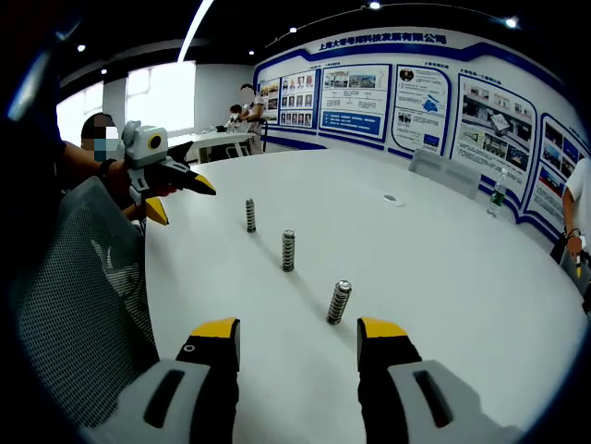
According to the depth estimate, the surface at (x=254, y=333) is 7 inches from the camera.
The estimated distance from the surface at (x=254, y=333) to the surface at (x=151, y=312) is 5 inches.
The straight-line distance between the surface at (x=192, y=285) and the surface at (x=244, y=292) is 3 inches.
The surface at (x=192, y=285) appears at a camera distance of 9 inches.
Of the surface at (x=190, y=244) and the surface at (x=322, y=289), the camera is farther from the surface at (x=190, y=244).
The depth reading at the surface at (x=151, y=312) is 7 inches.
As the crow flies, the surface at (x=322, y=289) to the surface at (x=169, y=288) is 8 inches.
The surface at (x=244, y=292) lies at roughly 9 inches from the camera.
